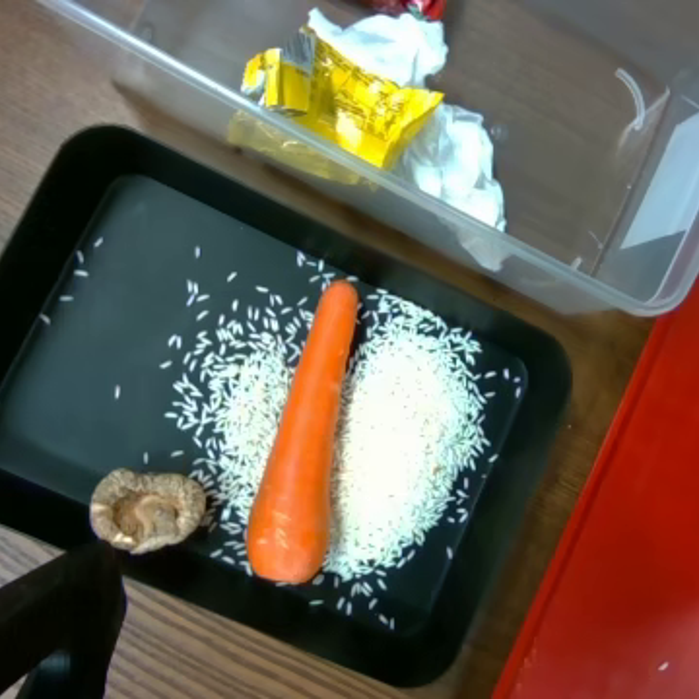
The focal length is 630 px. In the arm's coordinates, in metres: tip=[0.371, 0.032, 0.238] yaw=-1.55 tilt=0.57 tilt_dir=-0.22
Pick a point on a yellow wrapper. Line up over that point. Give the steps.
Yellow wrapper: pixel (367, 113)
Spot straight below the gripper: (357, 456)
Gap right in the image ≈ -0.002 m
Gap up in the image ≈ 0.162 m
Image right, in the arm's axes = (cos(yaw), sin(yaw)) = (cos(-1.55), sin(-1.55)) = (0.021, -1.000)
Image up, in the arm's axes = (-sin(yaw), cos(yaw)) = (1.000, 0.021)
Move = gap right × image right + gap up × image up = -0.002 × (0.021, -1.000) + 0.162 × (1.000, 0.021) = (0.162, 0.005) m
New position = tip + move = (0.371, 0.032) + (0.162, 0.005) = (0.533, 0.037) m
Length of the move = √(0.162² + 0.005²) = 0.162 m
Lined up to begin with (within 0.02 m)? 0.162 ≥ 0.02, so no
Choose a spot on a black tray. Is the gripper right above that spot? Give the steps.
Black tray: pixel (24, 428)
Spot straight below the gripper: (357, 456)
Gap right in the image ≈ -0.167 m
Gap up in the image ≈ 0.013 m
Image right, in the arm's axes = (cos(yaw), sin(yaw)) = (cos(-1.55), sin(-1.55)) = (0.021, -1.000)
Image up, in the arm's axes = (-sin(yaw), cos(yaw)) = (1.000, 0.021)
Move = gap right × image right + gap up × image up = -0.167 × (0.021, -1.000) + 0.013 × (1.000, 0.021) = (0.009, 0.167) m
New position = tip + move = (0.371, 0.032) + (0.009, 0.167) = (0.380, 0.199) m
Length of the move = √(0.009² + 0.167²) = 0.167 m
Lined up (within 0.02 m)? 0.167 ≥ 0.02, so no
